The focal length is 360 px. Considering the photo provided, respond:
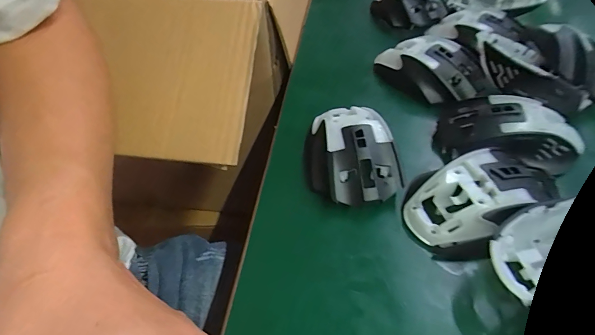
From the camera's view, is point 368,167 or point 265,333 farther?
point 368,167

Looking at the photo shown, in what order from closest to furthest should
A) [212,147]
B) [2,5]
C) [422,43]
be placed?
[2,5] < [212,147] < [422,43]

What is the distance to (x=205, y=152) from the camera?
33.0 centimetres

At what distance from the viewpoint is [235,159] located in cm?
33.0

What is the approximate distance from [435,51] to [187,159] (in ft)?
0.854

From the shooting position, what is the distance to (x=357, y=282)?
0.247 meters

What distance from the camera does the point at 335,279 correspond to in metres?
0.251

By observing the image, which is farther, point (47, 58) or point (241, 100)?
point (241, 100)

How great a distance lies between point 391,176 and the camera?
0.282 metres

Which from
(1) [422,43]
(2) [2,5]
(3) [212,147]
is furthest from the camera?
(1) [422,43]

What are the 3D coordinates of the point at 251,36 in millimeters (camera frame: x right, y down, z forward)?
(-46, -132, 367)

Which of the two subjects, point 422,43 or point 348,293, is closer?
point 348,293

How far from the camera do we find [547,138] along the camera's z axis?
0.281 metres

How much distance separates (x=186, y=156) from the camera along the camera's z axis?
0.329m

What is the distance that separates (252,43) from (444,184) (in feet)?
0.753

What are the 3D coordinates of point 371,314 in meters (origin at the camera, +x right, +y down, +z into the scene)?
(0.047, 0.094, 0.231)

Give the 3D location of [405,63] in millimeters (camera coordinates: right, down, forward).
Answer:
(109, -105, 365)

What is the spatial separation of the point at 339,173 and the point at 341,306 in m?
0.098

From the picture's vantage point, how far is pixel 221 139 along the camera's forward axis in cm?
33.3

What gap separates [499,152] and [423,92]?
112mm

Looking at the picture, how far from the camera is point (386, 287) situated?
0.243 meters

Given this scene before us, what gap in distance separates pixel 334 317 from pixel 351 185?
3.85 inches

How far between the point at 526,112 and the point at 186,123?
293 millimetres
